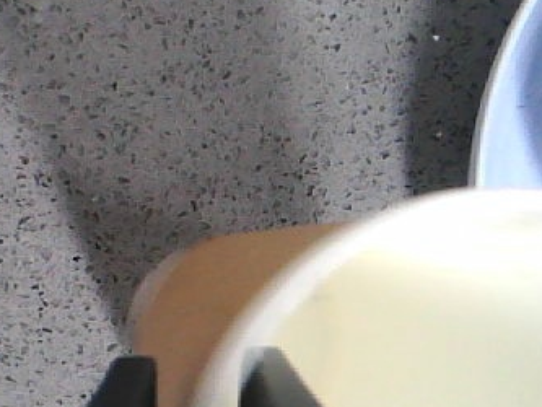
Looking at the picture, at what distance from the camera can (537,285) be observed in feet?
0.465

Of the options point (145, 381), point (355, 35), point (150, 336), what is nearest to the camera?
point (145, 381)

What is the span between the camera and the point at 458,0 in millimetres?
244

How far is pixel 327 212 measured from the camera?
0.238 m

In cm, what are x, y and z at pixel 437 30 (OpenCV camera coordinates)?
(4.9, -5.1, 24.3)

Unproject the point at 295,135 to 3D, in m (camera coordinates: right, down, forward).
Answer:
(0.007, -0.020, 0.235)

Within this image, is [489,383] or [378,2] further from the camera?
[378,2]

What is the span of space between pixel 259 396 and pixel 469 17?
0.175 metres

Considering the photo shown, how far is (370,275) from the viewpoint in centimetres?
17.7

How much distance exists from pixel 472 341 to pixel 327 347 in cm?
4.2

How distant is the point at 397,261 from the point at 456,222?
3.6 cm

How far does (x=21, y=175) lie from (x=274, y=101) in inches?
2.97

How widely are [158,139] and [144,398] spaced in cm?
13.6

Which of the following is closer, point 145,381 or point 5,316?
point 145,381

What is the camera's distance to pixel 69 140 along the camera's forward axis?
0.724ft

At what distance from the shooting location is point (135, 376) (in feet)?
0.341

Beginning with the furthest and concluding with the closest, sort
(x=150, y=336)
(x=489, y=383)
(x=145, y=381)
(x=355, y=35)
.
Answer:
(x=355, y=35) > (x=150, y=336) > (x=489, y=383) > (x=145, y=381)

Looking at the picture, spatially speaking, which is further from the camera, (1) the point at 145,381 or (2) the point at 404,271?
(2) the point at 404,271

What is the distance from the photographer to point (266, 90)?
0.233 meters

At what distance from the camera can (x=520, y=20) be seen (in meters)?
0.223

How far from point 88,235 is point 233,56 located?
6.6 centimetres

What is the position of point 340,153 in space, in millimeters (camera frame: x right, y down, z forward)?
(20, -15, 238)

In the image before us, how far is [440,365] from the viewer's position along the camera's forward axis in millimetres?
158
